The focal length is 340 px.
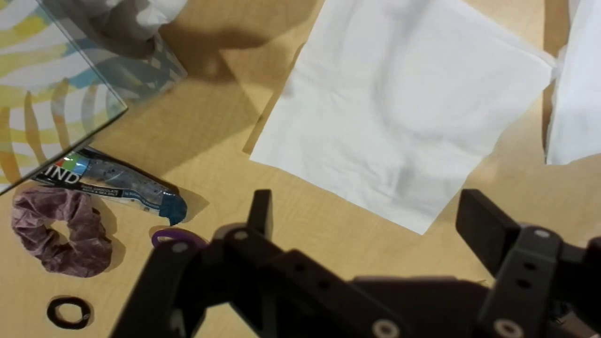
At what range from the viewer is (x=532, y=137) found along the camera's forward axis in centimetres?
31.7

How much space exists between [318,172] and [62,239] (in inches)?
11.32

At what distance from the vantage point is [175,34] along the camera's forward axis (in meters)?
0.285

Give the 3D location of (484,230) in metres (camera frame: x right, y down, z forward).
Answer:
(0.073, 0.024, 0.138)

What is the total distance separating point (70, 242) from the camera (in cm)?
35.8

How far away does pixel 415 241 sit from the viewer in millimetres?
371

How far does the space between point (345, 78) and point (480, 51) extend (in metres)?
0.113

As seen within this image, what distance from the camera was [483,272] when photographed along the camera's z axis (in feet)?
1.273

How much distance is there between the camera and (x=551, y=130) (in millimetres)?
307

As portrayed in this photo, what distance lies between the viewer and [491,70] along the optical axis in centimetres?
29.2

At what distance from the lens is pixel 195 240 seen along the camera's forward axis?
1.228 feet

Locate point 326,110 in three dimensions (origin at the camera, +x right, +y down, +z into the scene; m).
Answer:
(0.021, -0.054, 0.311)

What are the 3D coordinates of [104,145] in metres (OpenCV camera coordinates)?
(-0.190, -0.023, 0.330)

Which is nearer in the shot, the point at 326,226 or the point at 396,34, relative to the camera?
the point at 396,34

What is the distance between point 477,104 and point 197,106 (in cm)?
25.0

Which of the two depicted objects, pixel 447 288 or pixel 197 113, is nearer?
pixel 447 288

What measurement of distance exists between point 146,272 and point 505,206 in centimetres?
35.7

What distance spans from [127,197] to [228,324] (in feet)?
0.684

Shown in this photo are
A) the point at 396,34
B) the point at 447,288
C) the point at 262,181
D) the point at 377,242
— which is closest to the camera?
the point at 447,288

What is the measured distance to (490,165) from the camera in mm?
330

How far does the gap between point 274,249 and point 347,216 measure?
0.259 meters

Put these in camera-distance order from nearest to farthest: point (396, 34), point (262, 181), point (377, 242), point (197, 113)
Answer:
point (396, 34)
point (197, 113)
point (262, 181)
point (377, 242)

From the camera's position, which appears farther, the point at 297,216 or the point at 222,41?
the point at 297,216
